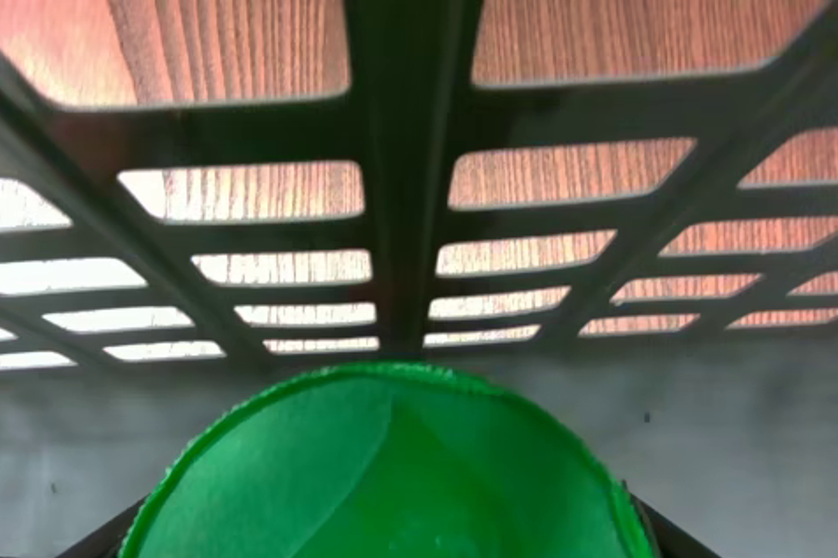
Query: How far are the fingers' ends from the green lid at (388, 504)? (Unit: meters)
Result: 0.034 m
